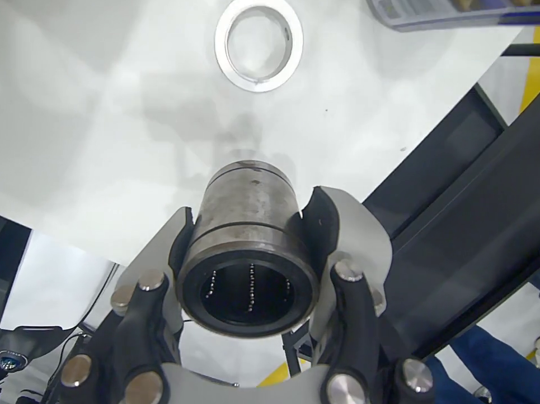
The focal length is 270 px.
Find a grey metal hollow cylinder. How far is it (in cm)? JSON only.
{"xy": [244, 211], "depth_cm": 9.9}
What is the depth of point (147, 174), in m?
0.183
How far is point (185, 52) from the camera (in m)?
0.148
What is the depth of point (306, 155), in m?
0.187
